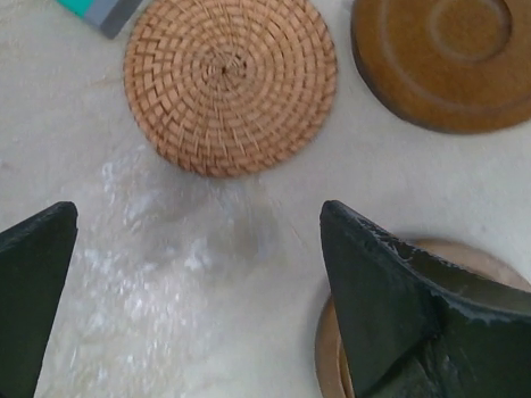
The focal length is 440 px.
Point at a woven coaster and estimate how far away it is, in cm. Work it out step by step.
Pixel: (232, 60)
Edge pixels: (129, 104), (330, 38)
Size in pixels = √((330 - 129)² + (104 - 38)²) = 212 px
Physical size ≈ 10.6 cm
Distance from the camera = focal length · physical size / size in pixels = 440 · 10.6 / 212 = 22.0 cm
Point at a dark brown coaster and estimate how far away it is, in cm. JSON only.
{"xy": [467, 40], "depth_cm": 21.5}
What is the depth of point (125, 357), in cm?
21.9
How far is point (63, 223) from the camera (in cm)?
13.4
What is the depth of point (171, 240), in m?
0.22
